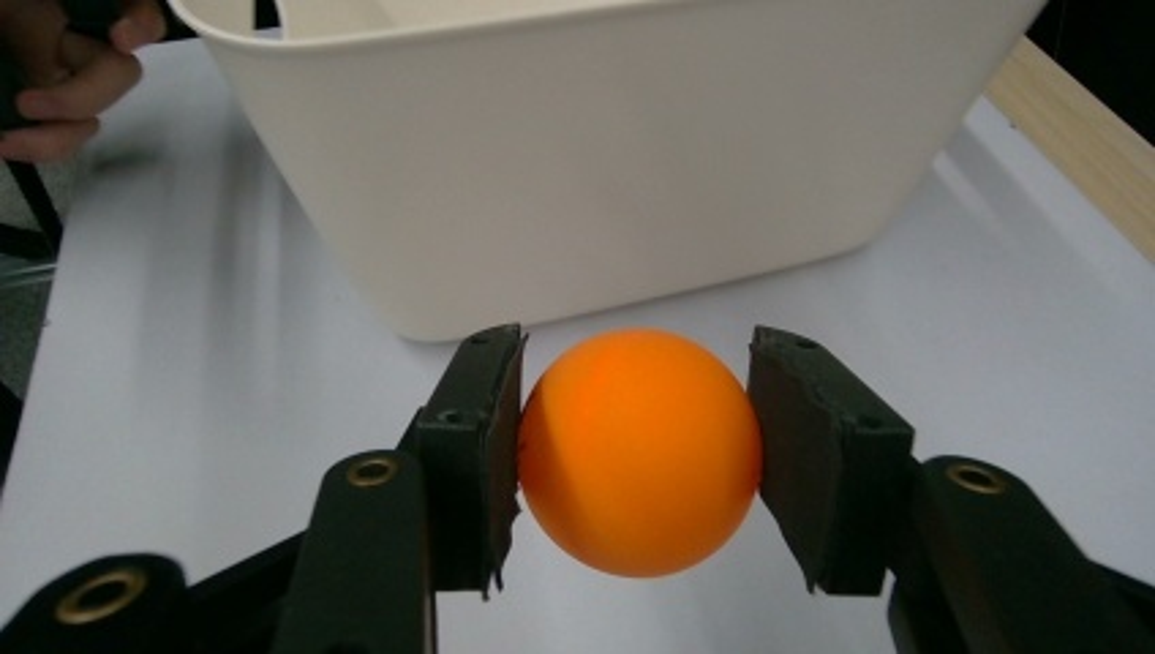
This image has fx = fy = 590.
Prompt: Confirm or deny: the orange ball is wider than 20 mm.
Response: Yes

